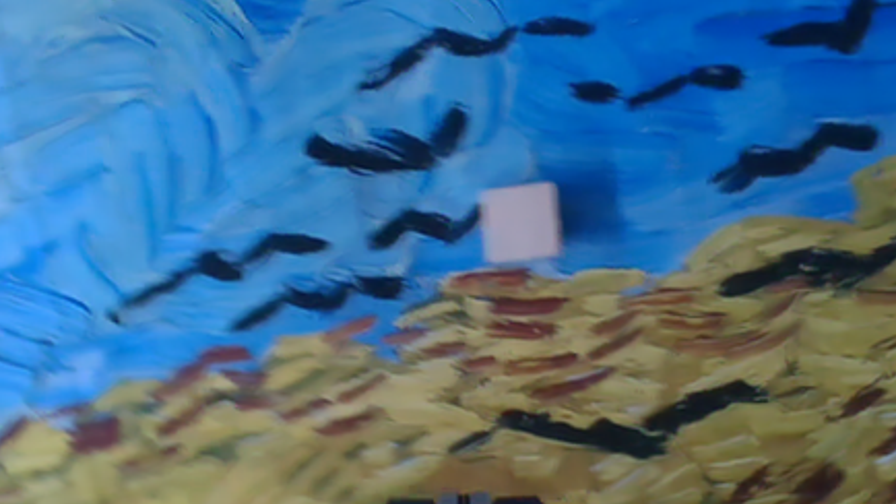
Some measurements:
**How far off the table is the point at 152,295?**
0 mm.

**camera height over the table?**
400 mm.

